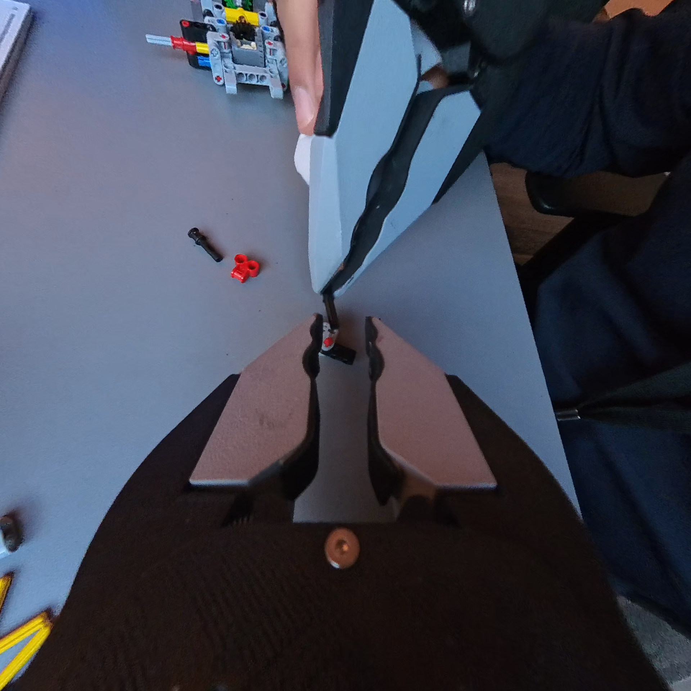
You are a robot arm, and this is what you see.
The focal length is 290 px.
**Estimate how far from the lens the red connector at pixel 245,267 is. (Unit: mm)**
181 millimetres

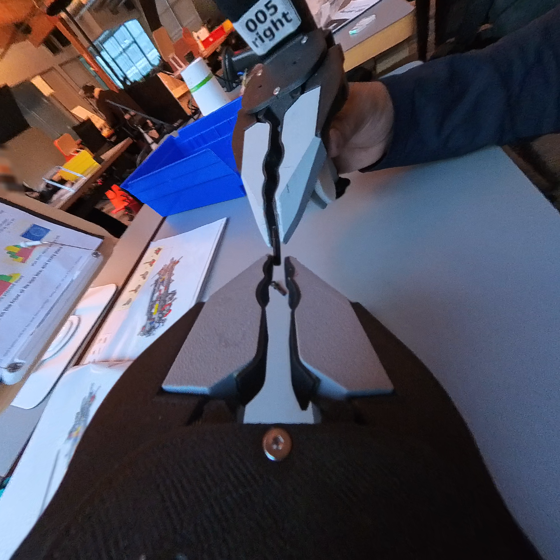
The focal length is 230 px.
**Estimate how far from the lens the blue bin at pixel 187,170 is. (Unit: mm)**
417 millimetres

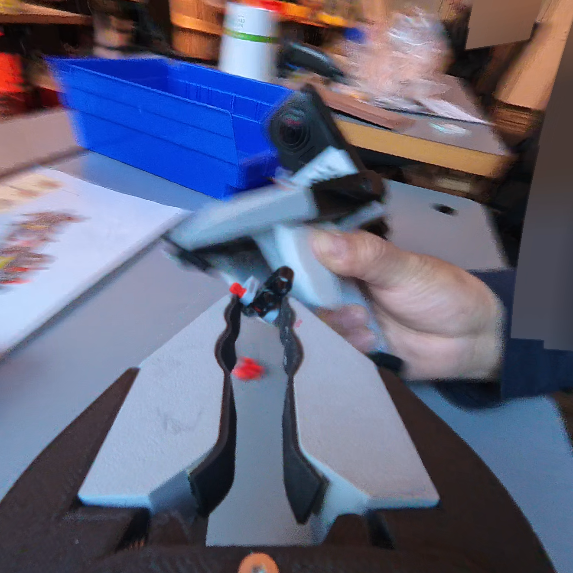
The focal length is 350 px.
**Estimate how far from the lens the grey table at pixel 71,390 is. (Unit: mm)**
197 millimetres

